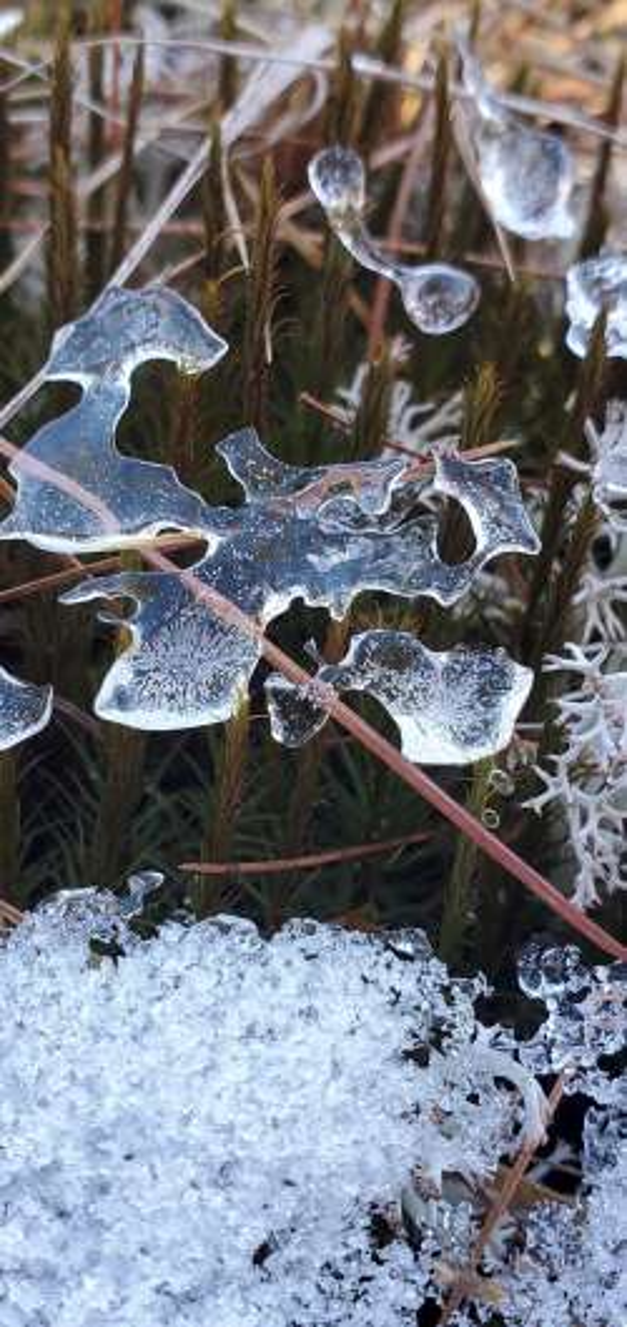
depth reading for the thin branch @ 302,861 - 20.1 cm
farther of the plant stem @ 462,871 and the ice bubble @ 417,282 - The ice bubble
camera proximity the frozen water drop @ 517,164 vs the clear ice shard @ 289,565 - The clear ice shard
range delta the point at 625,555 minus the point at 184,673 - 3.1 cm
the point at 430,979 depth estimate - 19.4 cm
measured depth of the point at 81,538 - 19.6 cm
